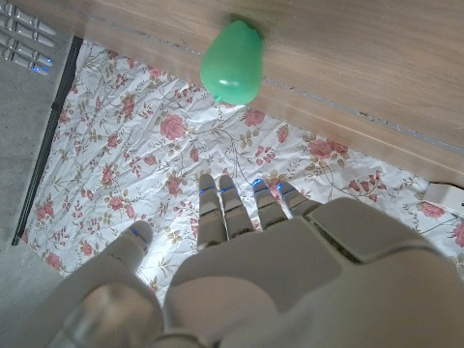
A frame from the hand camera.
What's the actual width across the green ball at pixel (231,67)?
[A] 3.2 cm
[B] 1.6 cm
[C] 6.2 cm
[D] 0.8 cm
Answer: C
